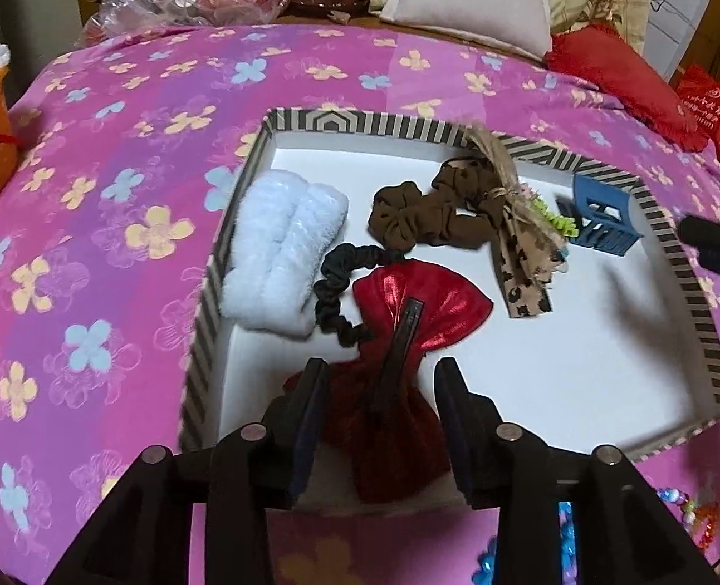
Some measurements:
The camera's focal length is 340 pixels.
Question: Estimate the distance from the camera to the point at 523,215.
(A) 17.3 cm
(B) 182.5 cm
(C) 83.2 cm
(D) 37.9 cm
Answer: A

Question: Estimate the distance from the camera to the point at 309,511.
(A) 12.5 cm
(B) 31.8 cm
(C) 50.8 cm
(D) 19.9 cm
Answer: A

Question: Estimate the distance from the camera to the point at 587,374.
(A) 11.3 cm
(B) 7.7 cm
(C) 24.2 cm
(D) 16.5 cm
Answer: D

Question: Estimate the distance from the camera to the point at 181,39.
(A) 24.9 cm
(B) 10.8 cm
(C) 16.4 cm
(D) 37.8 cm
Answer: D

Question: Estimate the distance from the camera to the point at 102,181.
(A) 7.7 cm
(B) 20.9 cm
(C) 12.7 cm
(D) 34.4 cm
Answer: B

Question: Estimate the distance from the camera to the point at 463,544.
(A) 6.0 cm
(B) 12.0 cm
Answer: B

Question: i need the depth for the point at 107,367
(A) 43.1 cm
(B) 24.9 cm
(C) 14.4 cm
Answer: C

